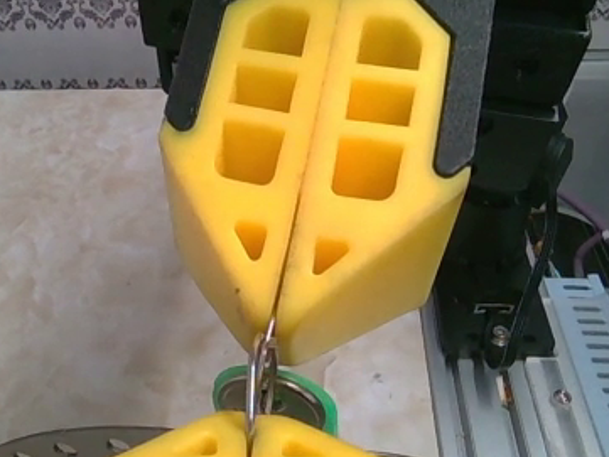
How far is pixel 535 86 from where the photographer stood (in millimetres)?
154

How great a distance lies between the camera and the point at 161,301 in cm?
47.5

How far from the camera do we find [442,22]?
0.373 feet

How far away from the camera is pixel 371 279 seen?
10.5 cm

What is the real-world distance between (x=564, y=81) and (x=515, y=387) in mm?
307

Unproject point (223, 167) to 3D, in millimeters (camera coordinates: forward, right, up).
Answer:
(111, -14, 10)

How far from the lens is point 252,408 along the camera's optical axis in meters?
0.090

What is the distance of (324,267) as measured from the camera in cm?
10.3

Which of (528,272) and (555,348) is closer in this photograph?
(555,348)

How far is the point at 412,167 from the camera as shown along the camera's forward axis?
0.105 meters

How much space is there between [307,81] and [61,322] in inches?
15.78

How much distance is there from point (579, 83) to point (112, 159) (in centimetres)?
46.9

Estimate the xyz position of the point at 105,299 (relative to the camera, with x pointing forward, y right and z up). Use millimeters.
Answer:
(476, -146, -52)

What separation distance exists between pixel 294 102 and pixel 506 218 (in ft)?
1.181

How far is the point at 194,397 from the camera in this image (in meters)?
0.415

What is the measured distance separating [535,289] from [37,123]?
492 mm

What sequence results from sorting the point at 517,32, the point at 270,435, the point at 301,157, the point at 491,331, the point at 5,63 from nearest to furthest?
the point at 270,435, the point at 301,157, the point at 517,32, the point at 491,331, the point at 5,63

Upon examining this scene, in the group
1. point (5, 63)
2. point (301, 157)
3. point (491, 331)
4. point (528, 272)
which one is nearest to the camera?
point (301, 157)

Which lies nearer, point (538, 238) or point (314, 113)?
point (314, 113)

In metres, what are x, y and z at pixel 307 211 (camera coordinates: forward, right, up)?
(0.102, 0.000, 0.003)

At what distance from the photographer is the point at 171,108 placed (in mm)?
108

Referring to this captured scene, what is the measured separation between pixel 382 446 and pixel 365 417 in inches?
0.81

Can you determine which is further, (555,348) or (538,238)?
(538,238)
